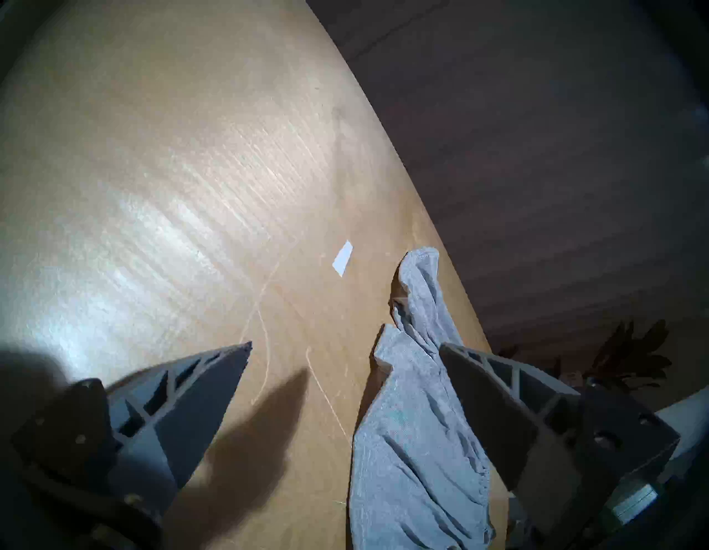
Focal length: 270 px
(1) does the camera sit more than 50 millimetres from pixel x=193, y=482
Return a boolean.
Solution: true
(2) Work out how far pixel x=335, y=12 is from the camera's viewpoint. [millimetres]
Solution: 750 millimetres
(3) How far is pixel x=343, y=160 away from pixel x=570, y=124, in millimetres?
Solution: 977 millimetres
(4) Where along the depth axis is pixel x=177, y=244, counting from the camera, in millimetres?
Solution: 123 millimetres
